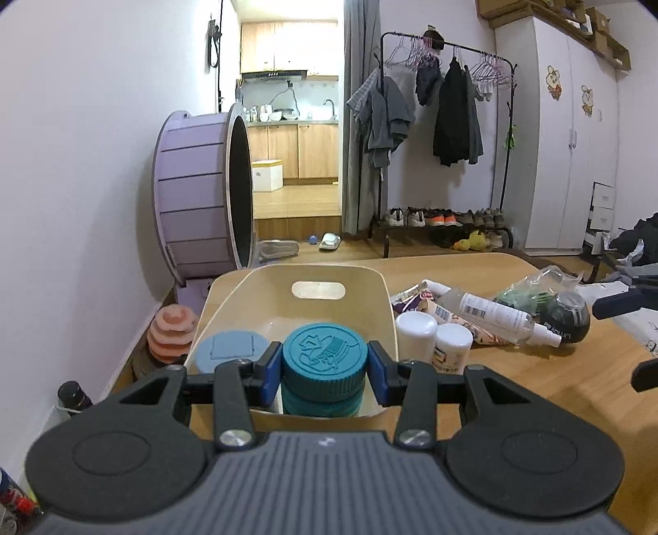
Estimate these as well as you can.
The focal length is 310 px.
If the teal-capped jar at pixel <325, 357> started tipping sideways toward the white bottle at pixel <515, 326>, which side of the teal-capped jar, left or right as the camera sees it, would need a brace?

right

Does `assert z(the white bottle at pixel <515, 326>) >= z(the teal-capped jar)` pass, with z the distance along the camera's optical axis?

yes

If a caption for this image read 'the white bottle at pixel <515, 326> is on the left, the teal-capped jar is on the right', would the caption contain an error?

yes

In the OpenGL convention, where the camera looks down the negative z axis, which object has the more negative z value, the white bottle at pixel <515, 326> or the teal-capped jar?

the white bottle

